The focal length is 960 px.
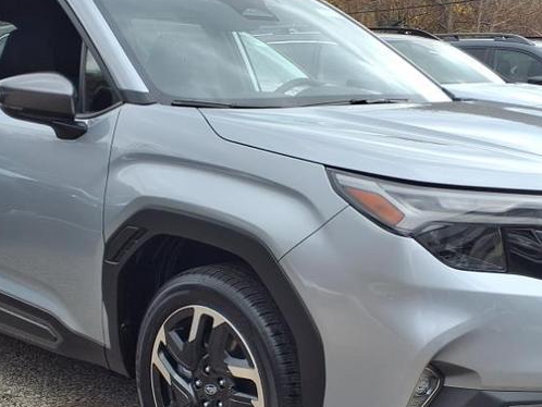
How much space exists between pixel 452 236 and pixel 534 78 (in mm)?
9058

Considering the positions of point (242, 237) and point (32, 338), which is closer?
point (242, 237)

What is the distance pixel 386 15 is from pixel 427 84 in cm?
4489

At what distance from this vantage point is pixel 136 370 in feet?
10.6

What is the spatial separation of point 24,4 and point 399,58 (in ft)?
5.47

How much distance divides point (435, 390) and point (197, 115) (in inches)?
46.7

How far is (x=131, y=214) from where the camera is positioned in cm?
314

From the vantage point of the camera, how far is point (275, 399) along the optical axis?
8.91 ft

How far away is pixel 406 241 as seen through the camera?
2.48 m

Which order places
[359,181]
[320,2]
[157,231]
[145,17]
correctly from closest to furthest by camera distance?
[359,181] → [157,231] → [145,17] → [320,2]

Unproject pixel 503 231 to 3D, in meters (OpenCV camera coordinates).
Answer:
(0.61, 0.07, 2.50)

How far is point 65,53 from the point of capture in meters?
3.81

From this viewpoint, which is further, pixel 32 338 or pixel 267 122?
pixel 32 338

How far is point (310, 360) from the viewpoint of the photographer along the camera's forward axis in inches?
104

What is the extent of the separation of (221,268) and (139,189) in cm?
41

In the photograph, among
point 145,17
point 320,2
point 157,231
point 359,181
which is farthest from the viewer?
point 320,2

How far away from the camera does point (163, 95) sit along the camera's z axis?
3.30 m

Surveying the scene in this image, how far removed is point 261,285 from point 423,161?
0.61m

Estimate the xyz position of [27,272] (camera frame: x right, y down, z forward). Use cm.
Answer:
(-93, 26, 364)

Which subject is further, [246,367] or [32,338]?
[32,338]

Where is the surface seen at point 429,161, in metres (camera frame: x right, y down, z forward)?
(0.43, -0.11, 2.61)

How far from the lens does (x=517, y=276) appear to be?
2.48 m

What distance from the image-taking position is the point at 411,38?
10.1 meters
